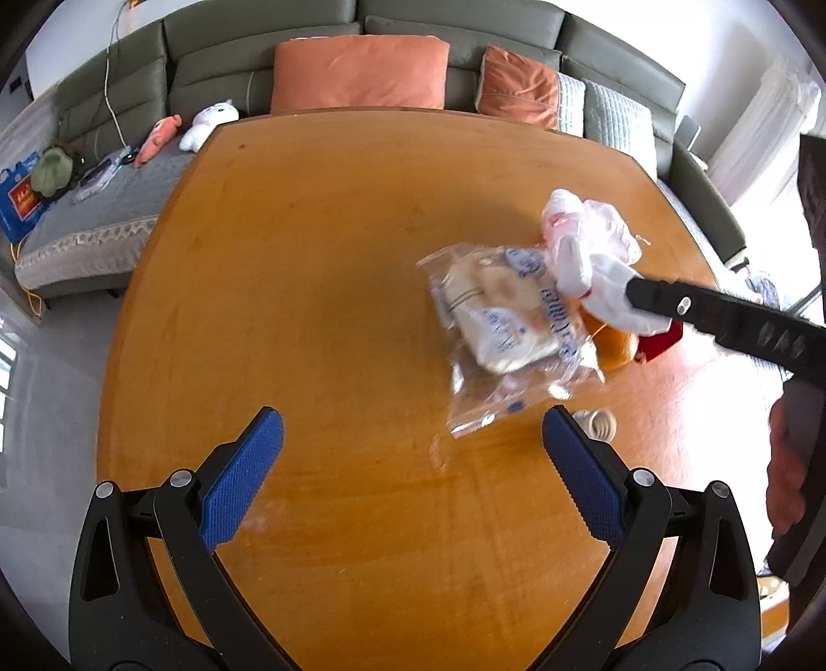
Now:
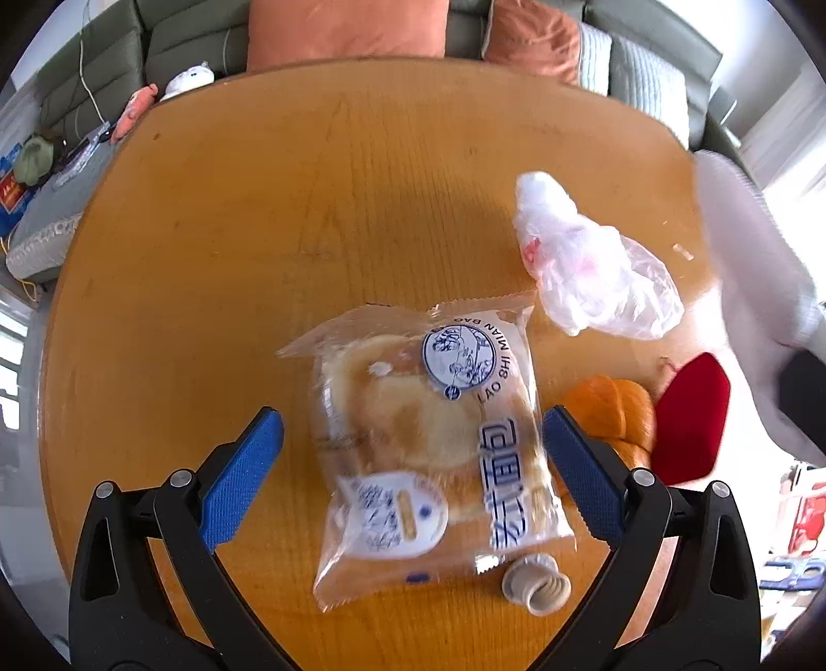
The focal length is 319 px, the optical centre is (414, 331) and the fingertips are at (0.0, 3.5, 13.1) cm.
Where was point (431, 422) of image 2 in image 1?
[516, 286]
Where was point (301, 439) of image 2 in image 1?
[419, 332]
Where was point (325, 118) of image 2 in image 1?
[391, 149]
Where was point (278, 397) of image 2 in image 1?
[399, 306]
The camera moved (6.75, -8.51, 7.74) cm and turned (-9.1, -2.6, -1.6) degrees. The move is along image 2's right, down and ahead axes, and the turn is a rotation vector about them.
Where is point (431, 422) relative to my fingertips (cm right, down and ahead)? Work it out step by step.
Same point in image 1: (516, 286)
Lens distortion: small
With the camera's turn undone = (516, 286) rotated by (9.1, 2.6, 1.6) degrees = (538, 235)
Parallax in y = 235 − 422 = -187 px
Pixels from centre = 235 − 331 = -96 px
Depth = (focal length × move down − pixels from centre × move ahead) ÷ parallax = (319 × (-8.51) − (-96) × 7.74) ÷ (-187) = (-2714.69 − (-743.04)) ÷ (-187) = -1971.65 ÷ (-187) = 10.5 cm
Right of the camera = (x − centre x) × depth ÷ focal length = (431 − 414) × 10.5 ÷ 319 = 0.6 cm
Down from the camera = (y − centre y) × depth ÷ focal length = (422 − 331) × 10.5 ÷ 319 = 3.0 cm
From the fingertips = (right, down, depth) − fingertips = (0.6, 3.0, 10.5) − (0.0, 3.5, 13.1) = (0.6, -0.5, -2.6) cm
Would the fingertips close on that exact spot? maybe
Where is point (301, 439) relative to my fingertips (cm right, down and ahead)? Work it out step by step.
Same point in image 1: (419, 332)
Lens distortion: small
With the camera's turn undone = (419, 332) rotated by (9.1, 2.6, 1.6) degrees = (434, 281)
Parallax in y = 281 − 439 = -158 px
Pixels from centre = 281 − 331 = -50 px
Depth = (focal length × move down − pixels from centre × move ahead) ÷ parallax = (319 × (-8.51) − (-50) × 7.74) ÷ (-158) = (-2714.69 − (-387)) ÷ (-158) = -2327.69 ÷ (-158) = 14.7 cm
Right of the camera ≈ -5.7 cm
Down from the camera ≈ 5.4 cm
From the fingertips = (right, down, depth) − fingertips = (-5.7, 5.4, 14.7) − (0.0, 3.5, 13.1) = (-5.7, 1.9, 1.6) cm
Would the fingertips close on that exact spot? no
